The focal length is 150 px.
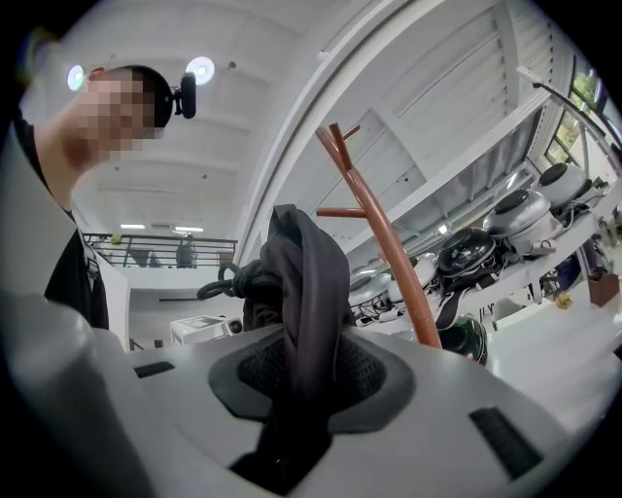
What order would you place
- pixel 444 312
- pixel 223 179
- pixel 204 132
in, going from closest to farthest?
1. pixel 444 312
2. pixel 204 132
3. pixel 223 179

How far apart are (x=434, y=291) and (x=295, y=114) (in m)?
1.579

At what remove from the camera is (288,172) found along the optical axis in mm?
1226

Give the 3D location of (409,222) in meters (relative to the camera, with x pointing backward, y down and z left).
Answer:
(-0.705, -0.150, -0.520)

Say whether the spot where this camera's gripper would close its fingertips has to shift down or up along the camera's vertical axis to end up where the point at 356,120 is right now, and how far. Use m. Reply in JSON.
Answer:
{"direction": "up", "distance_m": 1.051}

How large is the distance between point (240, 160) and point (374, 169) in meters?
3.932

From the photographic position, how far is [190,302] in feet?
10.717

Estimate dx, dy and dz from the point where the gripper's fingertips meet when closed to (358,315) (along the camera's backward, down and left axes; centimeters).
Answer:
(-66.7, 31.7, -26.2)

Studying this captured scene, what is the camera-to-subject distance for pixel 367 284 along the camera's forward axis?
95.3 cm

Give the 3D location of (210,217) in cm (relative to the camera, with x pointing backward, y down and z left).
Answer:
(-449.7, -114.3, 358.1)

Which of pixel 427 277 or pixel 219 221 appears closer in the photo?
pixel 427 277

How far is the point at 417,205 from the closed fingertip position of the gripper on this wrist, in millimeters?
670

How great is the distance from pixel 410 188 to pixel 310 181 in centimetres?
195.4

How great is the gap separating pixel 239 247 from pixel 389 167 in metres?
2.732

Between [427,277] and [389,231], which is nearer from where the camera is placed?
[389,231]

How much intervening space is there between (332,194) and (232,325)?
2.046 m

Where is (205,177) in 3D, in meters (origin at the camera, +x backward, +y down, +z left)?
(-3.795, -2.299, 3.398)

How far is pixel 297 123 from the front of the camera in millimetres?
1061

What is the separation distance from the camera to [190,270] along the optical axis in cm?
311.9

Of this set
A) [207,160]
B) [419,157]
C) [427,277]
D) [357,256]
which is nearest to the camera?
[427,277]

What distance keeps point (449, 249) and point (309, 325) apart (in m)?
0.747

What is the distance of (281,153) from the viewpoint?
4.222 feet

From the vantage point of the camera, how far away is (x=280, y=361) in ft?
0.291

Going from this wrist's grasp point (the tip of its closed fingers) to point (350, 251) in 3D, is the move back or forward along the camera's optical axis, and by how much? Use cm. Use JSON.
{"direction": "forward", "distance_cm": 71.7}

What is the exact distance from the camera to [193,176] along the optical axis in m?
3.584

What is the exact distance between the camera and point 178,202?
12.412ft
